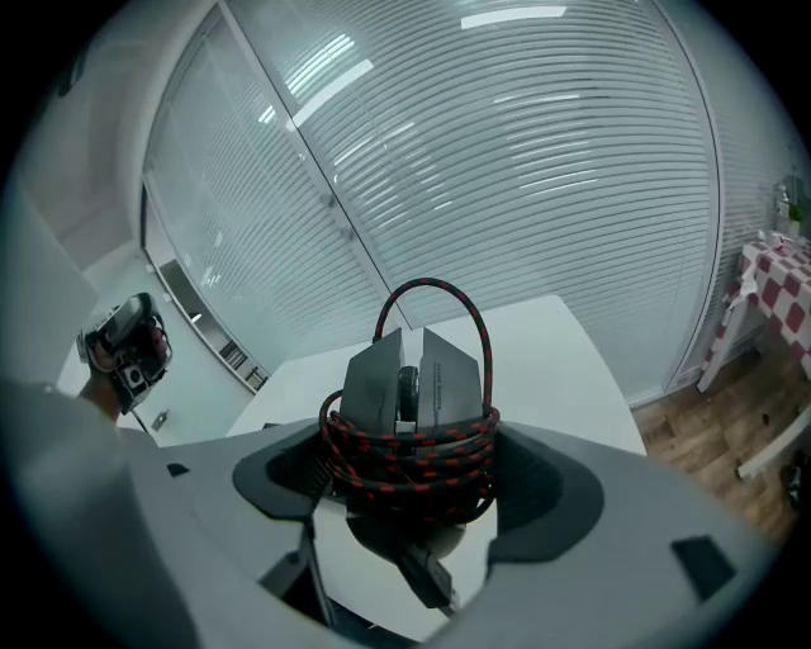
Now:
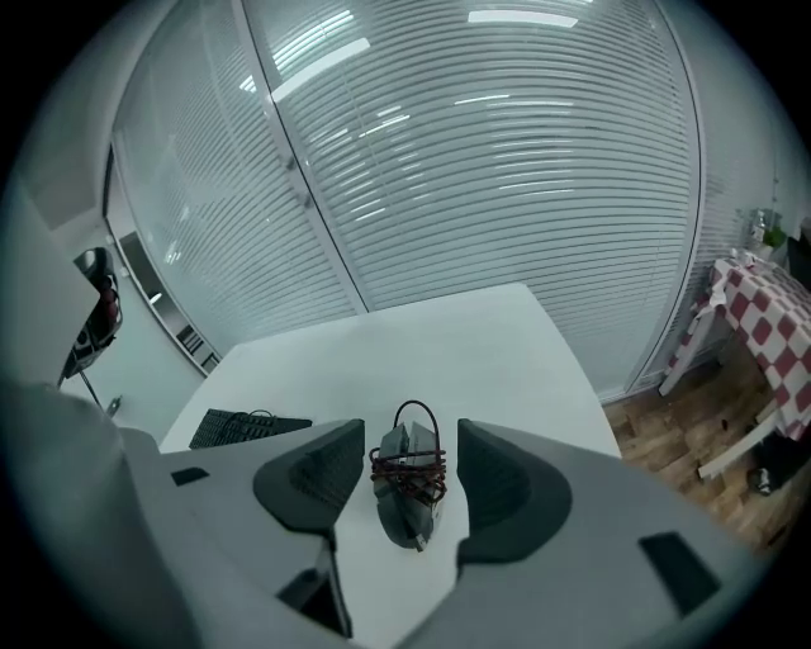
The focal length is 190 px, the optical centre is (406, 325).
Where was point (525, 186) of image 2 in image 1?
[542, 184]
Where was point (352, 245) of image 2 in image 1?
[385, 255]
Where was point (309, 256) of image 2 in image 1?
[344, 270]
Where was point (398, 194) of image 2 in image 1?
[423, 205]
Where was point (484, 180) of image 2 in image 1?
[503, 183]
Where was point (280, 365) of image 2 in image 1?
[328, 372]
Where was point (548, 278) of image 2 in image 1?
[573, 270]
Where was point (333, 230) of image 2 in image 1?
[367, 243]
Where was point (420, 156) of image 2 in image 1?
[439, 167]
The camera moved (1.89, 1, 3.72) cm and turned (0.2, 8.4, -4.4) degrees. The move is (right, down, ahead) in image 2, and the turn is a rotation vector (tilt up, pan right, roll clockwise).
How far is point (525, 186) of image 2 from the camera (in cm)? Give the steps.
Same point in image 1: (542, 184)
Lens distortion: too large to triangulate
Estimated depth ≈ 32.2 cm
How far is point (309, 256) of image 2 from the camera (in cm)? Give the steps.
Same point in image 1: (344, 270)
Lens distortion: too large to triangulate
Estimated depth ≈ 47.2 cm
